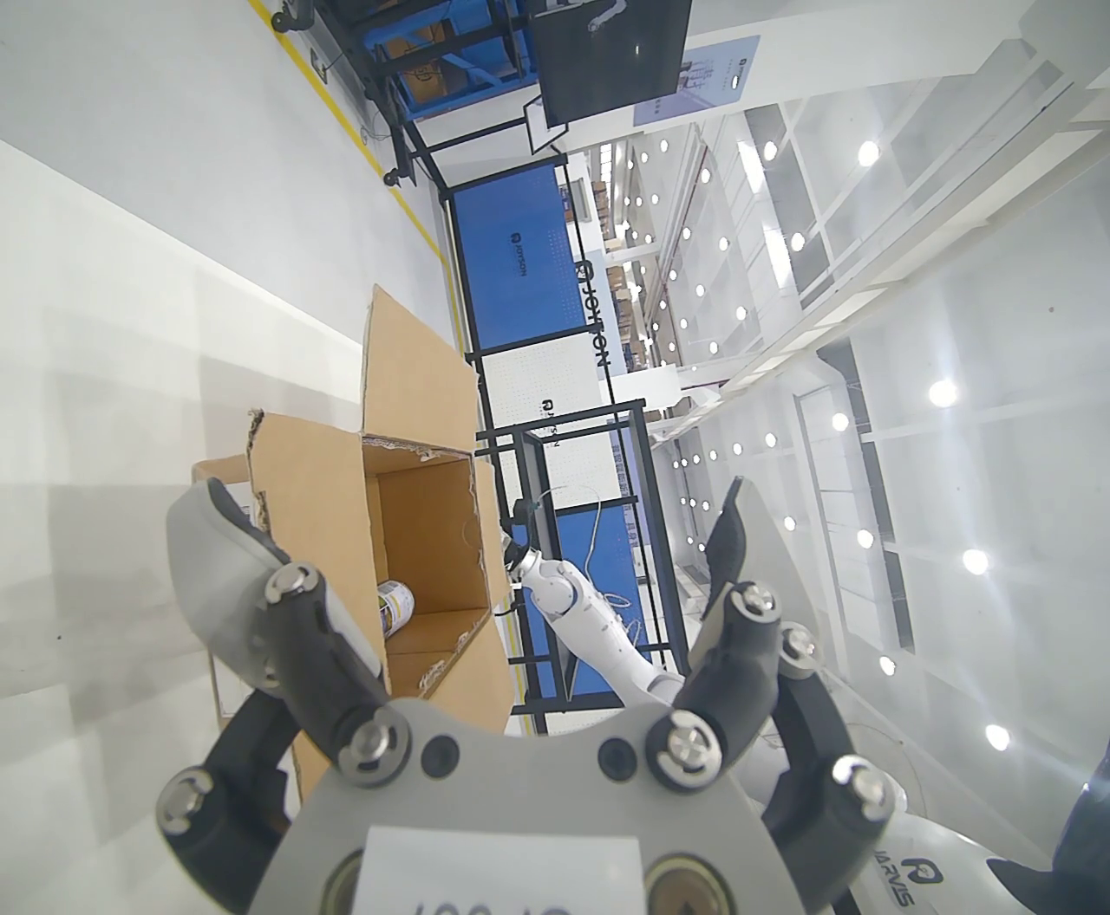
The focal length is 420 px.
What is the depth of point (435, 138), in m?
3.036
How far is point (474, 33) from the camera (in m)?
2.077
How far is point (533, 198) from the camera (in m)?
3.477
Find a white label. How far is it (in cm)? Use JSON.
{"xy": [414, 872], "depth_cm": 4.5}
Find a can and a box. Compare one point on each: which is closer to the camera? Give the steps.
Can: at (395, 599), depth ~ 51.1 cm
Box: at (399, 500), depth ~ 62.6 cm
Comparison: 51.1 < 62.6
Closer: can
